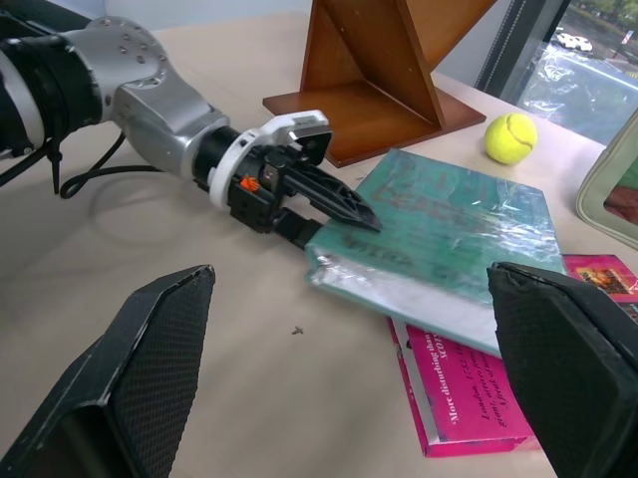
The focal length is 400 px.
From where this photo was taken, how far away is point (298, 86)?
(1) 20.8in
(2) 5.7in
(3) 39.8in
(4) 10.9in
1
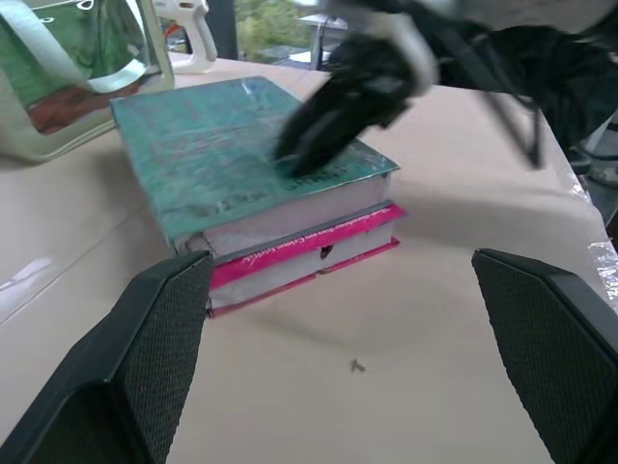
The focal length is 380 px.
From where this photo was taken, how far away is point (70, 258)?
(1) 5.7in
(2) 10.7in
2
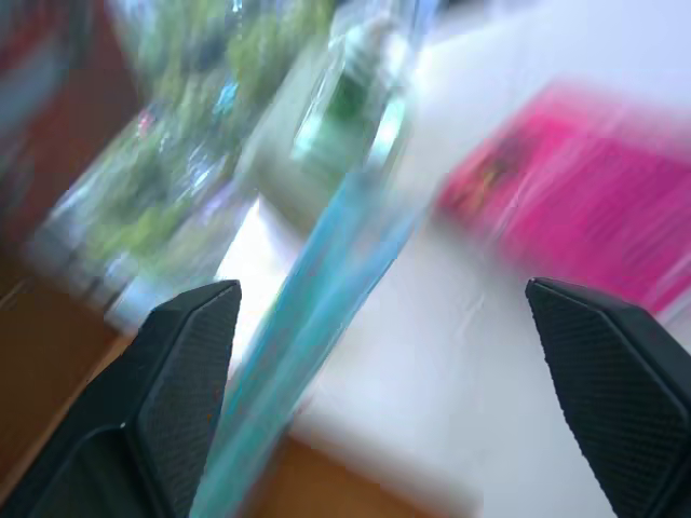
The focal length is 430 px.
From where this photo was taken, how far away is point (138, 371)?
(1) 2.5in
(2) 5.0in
1
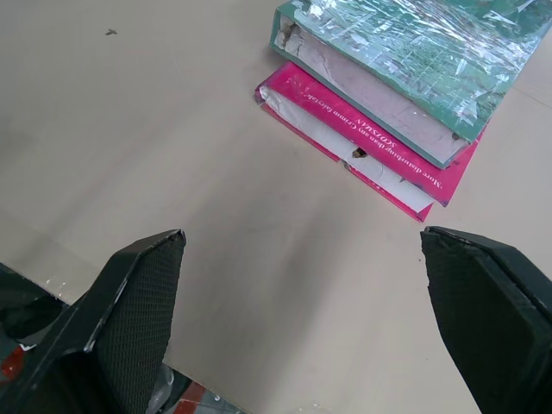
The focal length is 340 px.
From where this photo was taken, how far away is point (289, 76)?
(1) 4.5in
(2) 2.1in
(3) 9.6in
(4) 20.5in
3
